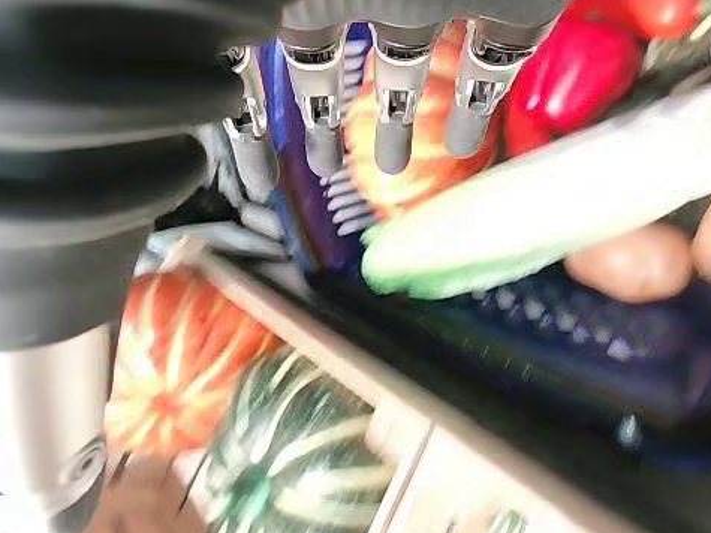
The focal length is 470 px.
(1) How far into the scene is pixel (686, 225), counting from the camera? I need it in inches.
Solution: 15.9 in
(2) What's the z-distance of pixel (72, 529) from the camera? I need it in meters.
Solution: 0.080 m
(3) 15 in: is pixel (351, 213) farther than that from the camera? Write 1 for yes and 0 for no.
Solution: 1
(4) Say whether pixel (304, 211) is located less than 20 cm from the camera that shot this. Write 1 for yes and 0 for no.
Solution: 0
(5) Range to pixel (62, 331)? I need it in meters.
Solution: 0.061 m
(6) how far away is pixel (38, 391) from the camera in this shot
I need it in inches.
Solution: 2.5 in
